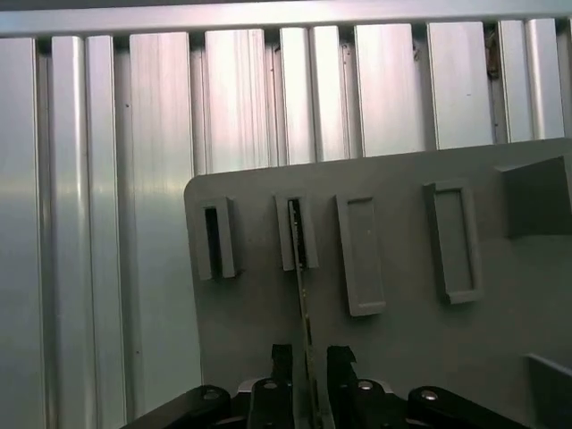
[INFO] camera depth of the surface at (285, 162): 18.5 centimeters
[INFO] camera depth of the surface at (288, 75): 18.6 centimeters
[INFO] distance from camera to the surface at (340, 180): 17.6 centimeters
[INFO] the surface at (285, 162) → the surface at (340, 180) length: 3.0 centimeters
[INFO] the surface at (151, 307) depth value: 17.9 centimeters
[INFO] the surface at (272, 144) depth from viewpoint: 18.5 centimeters
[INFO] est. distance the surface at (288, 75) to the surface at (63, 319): 17.1 centimeters
